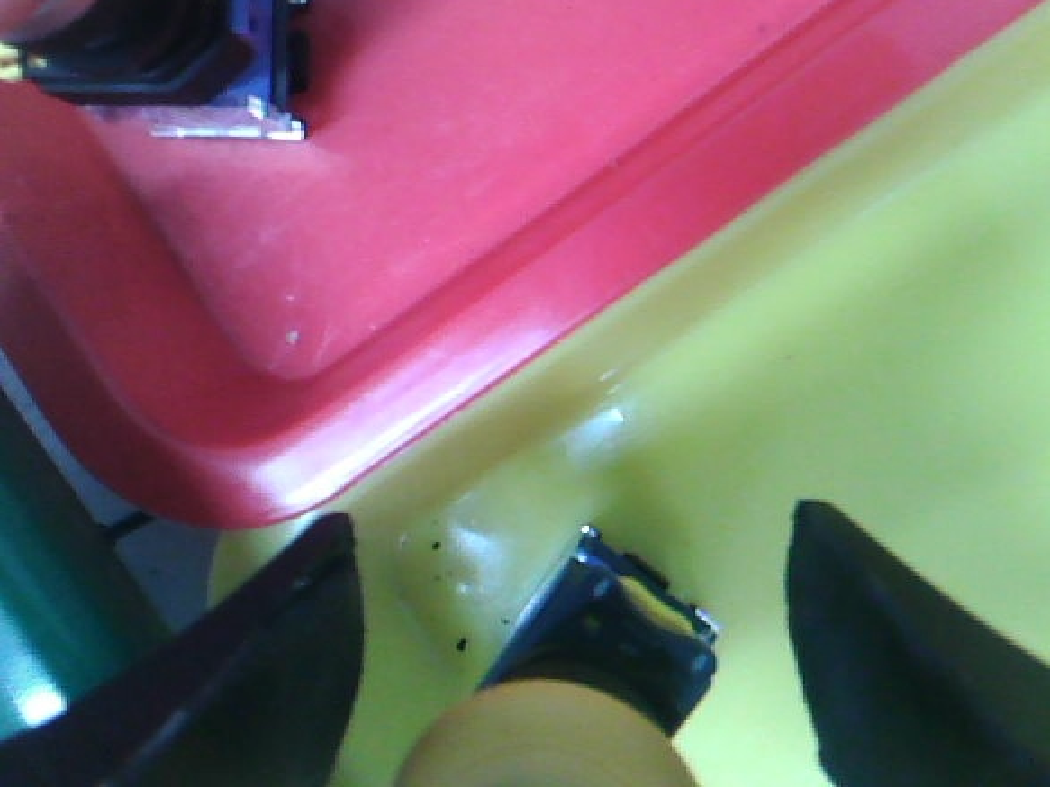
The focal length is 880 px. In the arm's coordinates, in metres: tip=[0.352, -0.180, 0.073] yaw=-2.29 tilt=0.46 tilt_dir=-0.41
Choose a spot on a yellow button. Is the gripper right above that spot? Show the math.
Yellow button: pixel (566, 724)
Going straight down, the gripper lands at: (623, 521)
Gap right in the picture ~ -0.001 m
Gap up in the picture ~ -0.013 m
Picture right, in the arm's axes = (cos(yaw), sin(yaw)) = (cos(-2.29), sin(-2.29)) = (-0.659, -0.752)
Picture up, in the arm's axes = (-sin(yaw), cos(yaw)) = (0.752, -0.659)
Move = gap right * picture right + gap up * picture up = -0.001 * (-0.659, -0.752) + (-0.013) * (0.752, -0.659) = (-0.009, 0.009) m
Goal = tip + move = (0.352, -0.180) + (-0.009, 0.009) = (0.343, -0.171) m
Length of the move = sqrt((-0.009)**2 + 0.009**2) = 0.013 m
Lined up (within 0.02 m)? 0.013 < 0.02, so yes
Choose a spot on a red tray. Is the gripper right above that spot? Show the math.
Red tray: pixel (539, 139)
Going straight down, the gripper lands at: (623, 521)
Gap right in the picture ~ -0.014 m
Gap up in the picture ~ 0.074 m
Picture right, in the arm's axes = (cos(yaw), sin(yaw)) = (cos(-2.29), sin(-2.29)) = (-0.659, -0.752)
Picture up, in the arm's axes = (-sin(yaw), cos(yaw)) = (0.752, -0.659)
Move = gap right * picture right + gap up * picture up = -0.014 * (-0.659, -0.752) + 0.074 * (0.752, -0.659) = (0.065, -0.038) m
Goal = tip + move = (0.352, -0.180) + (0.065, -0.038) = (0.417, -0.218) m
Length of the move = sqrt(0.065**2 + (-0.038)**2) = 0.075 m
Lined up (within 0.02 m)? 0.075 >= 0.02, so no
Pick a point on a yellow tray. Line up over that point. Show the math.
Yellow tray: pixel (899, 319)
Going straight down, the gripper lands at: (623, 521)
Gap right in the picture ~ 0.052 m
Gap up in the picture ~ 0.036 m
Picture right, in the arm's axes = (cos(yaw), sin(yaw)) = (cos(-2.29), sin(-2.29)) = (-0.659, -0.752)
Picture up, in the arm's axes = (-sin(yaw), cos(yaw)) = (0.752, -0.659)
Move = gap right * picture right + gap up * picture up = 0.052 * (-0.659, -0.752) + 0.036 * (0.752, -0.659) = (-0.007, -0.063) m
Goal = tip + move = (0.352, -0.180) + (-0.007, -0.063) = (0.345, -0.243) m
Length of the move = sqrt((-0.007)**2 + (-0.063)**2) = 0.063 m
Already lined up (within 0.02 m)? 0.063 >= 0.02, so no
